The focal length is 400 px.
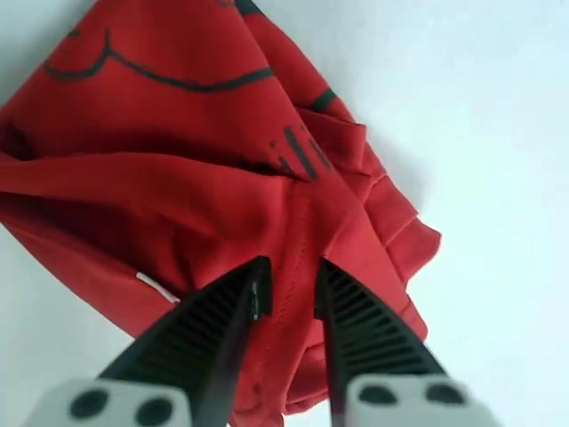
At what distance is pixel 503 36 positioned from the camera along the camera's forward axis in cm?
14.6

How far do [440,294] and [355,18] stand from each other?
0.122 m

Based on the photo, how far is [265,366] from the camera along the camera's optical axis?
0.497ft

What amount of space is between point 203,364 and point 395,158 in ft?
0.360

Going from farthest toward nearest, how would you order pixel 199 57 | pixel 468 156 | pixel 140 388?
pixel 468 156, pixel 199 57, pixel 140 388

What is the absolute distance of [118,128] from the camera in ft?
0.454

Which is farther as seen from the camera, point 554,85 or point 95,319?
point 95,319

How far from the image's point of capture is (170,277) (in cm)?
14.7

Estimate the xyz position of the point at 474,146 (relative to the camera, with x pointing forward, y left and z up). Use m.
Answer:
(0.159, -0.072, 0.027)

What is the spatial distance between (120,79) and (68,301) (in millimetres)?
101

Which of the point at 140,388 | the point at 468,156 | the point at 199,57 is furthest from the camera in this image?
the point at 468,156

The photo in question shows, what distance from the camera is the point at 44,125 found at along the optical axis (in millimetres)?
138

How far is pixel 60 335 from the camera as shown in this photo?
0.598 ft

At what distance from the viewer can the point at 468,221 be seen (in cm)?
17.0

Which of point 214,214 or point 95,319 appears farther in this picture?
point 95,319

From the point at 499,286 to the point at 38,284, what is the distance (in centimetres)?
20.3

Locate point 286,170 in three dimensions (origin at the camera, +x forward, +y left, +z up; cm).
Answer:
(14.0, 0.2, 1.5)

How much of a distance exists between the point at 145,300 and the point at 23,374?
0.097 meters

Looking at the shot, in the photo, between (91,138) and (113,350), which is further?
(113,350)

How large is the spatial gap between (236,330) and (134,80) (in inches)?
3.58

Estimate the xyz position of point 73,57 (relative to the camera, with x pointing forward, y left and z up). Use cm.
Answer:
(13.2, 7.2, 5.1)

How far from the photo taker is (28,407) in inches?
7.71

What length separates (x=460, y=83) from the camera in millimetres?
151
